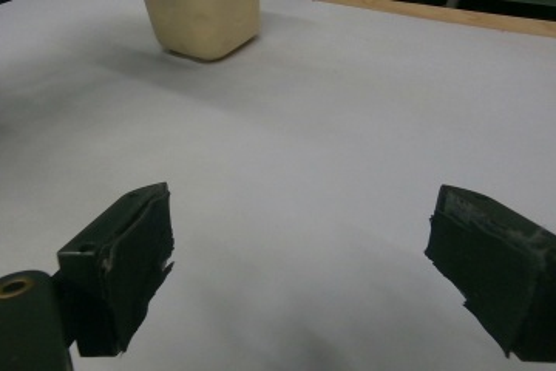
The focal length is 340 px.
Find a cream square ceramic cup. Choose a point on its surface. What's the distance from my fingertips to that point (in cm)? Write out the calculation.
Where the fingertips would meet: at (293, 204), depth ≈ 11.2 cm
Cream square ceramic cup: at (203, 27), depth ≈ 27.5 cm
Forward = object depth - fingertip depth = 27.5 - 11.2 = 16.3 cm
Right of the fingertips ≈ -6.1 cm
Down from the fingertips ≈ -13.6 cm
Total distance = √(forward² + right² + down²) = √(16.3² + (-6.1)² + (-13.6)²) = 22.1 cm
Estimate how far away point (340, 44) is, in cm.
31.5
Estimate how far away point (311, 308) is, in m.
0.144
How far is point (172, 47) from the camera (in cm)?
30.9
